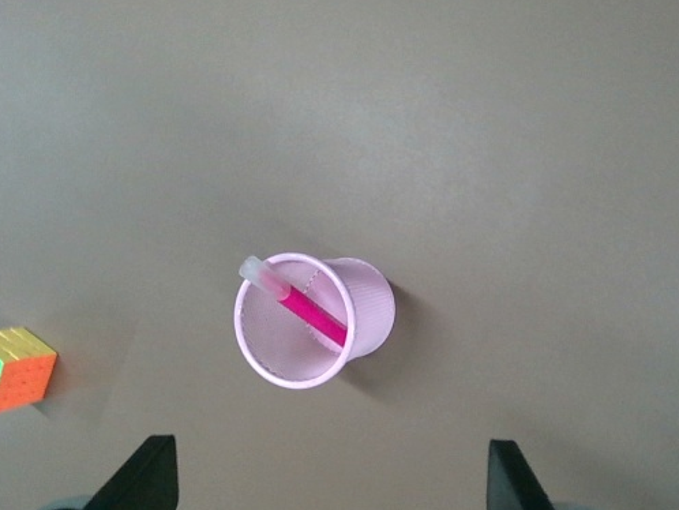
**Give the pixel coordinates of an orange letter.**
I don't see the orange letter anywhere in the frame.

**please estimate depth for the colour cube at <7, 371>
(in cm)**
52.4 cm.

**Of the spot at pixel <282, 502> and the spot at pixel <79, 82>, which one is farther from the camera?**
The spot at pixel <79, 82>.

